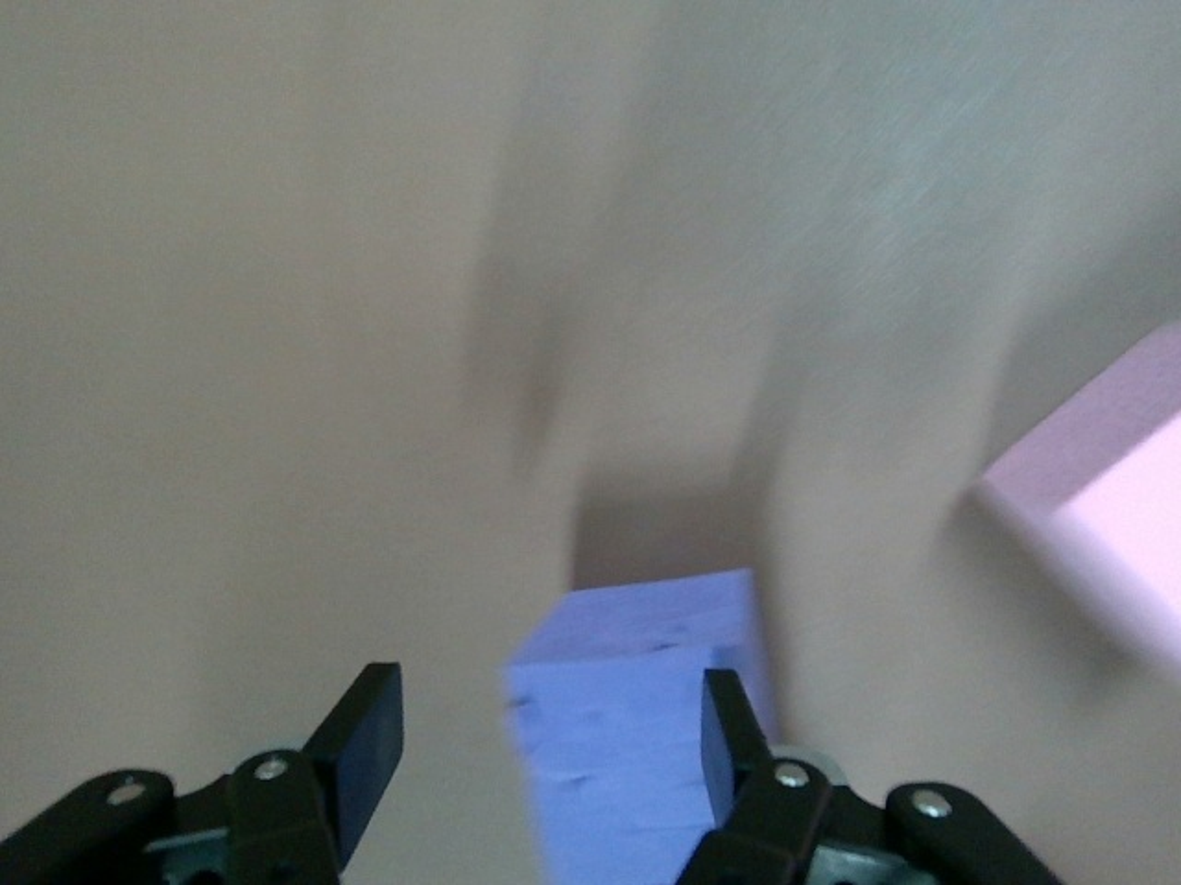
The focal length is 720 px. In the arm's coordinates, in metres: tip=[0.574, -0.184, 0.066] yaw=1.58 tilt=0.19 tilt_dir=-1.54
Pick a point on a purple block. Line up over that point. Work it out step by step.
Purple block: pixel (604, 681)
Where the gripper would land: (563, 698)
Gap right in the picture ~ 0.010 m
Gap up in the picture ~ 0.005 m
Picture right, in the arm's axes = (cos(yaw), sin(yaw)) = (cos(1.58), sin(1.58)) = (-0.009, 1.000)
Picture up, in the arm's axes = (-sin(yaw), cos(yaw)) = (-1.000, -0.009)
Move = gap right * picture right + gap up * picture up = 0.010 * (-0.009, 1.000) + 0.005 * (-1.000, -0.009) = (-0.005, 0.010) m
Goal = tip + move = (0.574, -0.184) + (-0.005, 0.010) = (0.569, -0.174) m
Length of the move = sqrt((-0.005)**2 + 0.010**2) = 0.011 m
Lined up to begin with (within 0.02 m)? 0.011 < 0.02, so yes
